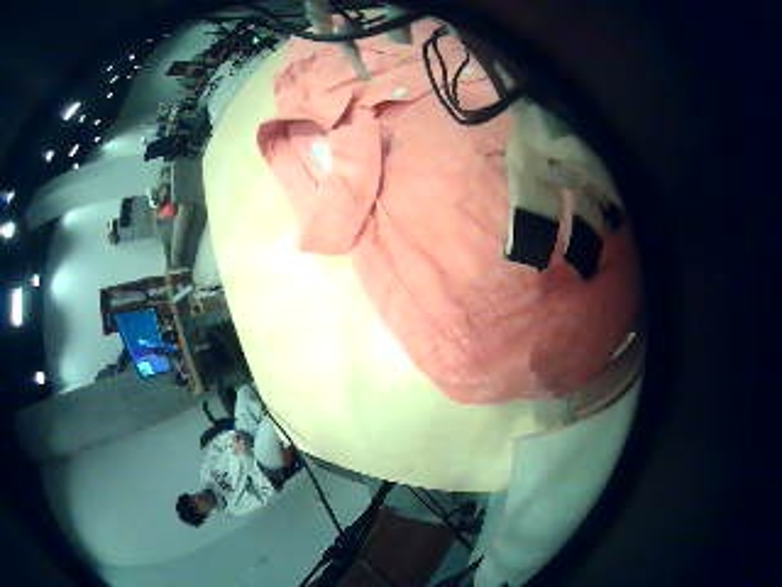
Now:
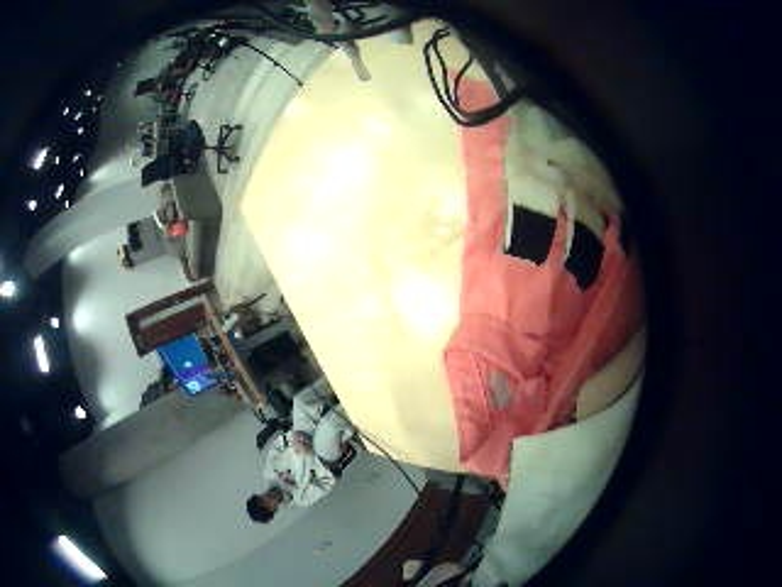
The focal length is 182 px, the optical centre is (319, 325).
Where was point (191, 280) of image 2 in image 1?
[170, 267]
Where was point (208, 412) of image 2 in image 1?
[158, 401]
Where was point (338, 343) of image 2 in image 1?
[240, 270]
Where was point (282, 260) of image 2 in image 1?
[214, 197]
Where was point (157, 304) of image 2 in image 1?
[133, 284]
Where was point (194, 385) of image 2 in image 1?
[145, 366]
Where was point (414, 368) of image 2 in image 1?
[300, 271]
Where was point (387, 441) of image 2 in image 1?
[293, 420]
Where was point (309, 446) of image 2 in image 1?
[249, 448]
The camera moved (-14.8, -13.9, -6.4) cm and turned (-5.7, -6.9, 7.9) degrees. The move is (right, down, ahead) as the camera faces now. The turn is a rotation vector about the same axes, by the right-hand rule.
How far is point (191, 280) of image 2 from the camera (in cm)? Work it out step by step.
Match in image 1: (170, 267)
Lens distortion: too large to triangulate
Depth by eye ≈ 333.0 cm
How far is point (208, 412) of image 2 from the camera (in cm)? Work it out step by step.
Match in image 1: (158, 401)
Lens distortion: too large to triangulate
Depth by eye ≈ 185.0 cm
